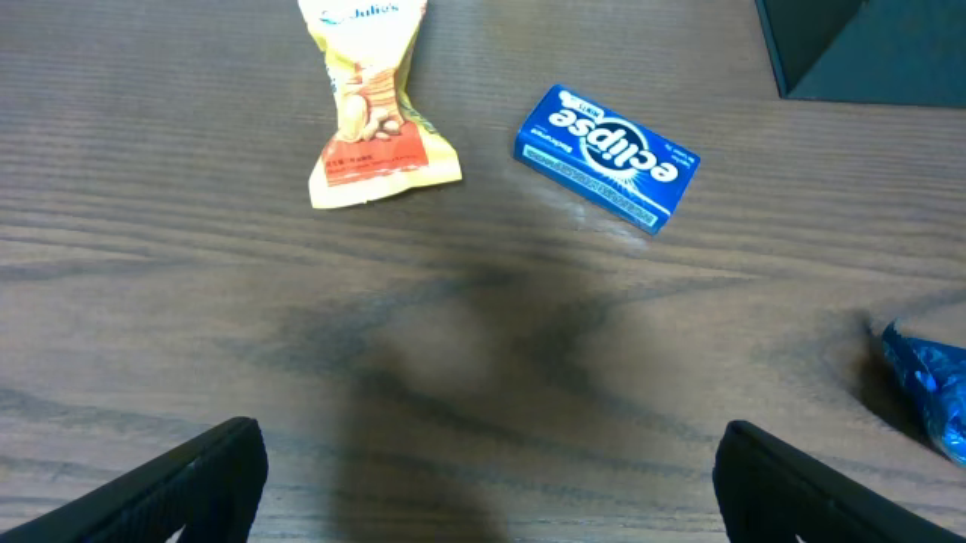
Tell me the coordinates of the yellow-orange snack packet in the camera's frame of reference, where the axes are x right, y down, z forward, in centimetres.
(-4.3, -5.0, 21.0)
